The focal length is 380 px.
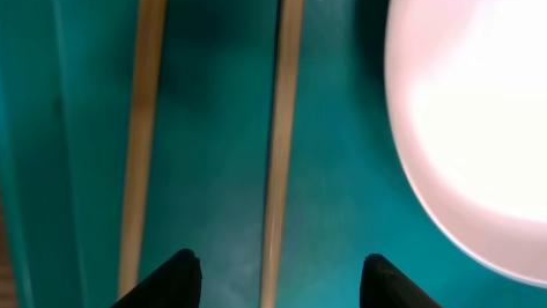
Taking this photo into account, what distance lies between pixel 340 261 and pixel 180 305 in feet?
0.31

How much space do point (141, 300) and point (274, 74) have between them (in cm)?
8.6

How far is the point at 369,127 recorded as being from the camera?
0.14 meters

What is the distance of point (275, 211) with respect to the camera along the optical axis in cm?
15.0

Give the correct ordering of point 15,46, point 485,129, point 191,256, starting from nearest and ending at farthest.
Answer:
point 191,256
point 15,46
point 485,129

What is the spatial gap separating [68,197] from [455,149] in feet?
0.48

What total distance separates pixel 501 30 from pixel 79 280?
0.609 feet

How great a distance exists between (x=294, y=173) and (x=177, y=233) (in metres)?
0.05

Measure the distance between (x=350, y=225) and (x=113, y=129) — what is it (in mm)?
98

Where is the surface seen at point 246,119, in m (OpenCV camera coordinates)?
(-0.010, -0.012, 0.137)

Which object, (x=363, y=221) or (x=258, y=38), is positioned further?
(x=363, y=221)

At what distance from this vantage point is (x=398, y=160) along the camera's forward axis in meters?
0.14

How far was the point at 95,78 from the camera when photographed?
0.422 ft

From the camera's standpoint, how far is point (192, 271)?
0.09 meters

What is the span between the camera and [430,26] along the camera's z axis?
12.0 cm

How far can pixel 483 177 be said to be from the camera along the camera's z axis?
143 mm

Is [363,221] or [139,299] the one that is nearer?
[139,299]

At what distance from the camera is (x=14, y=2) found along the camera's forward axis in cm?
11.3

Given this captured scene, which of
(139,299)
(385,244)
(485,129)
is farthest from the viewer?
(385,244)

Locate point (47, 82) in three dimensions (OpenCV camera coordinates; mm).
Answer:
(-76, -24, 126)

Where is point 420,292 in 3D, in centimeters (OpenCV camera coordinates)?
(2.8, 2.7, 7.3)

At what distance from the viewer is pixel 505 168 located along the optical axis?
143 mm

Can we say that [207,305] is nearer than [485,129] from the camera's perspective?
No
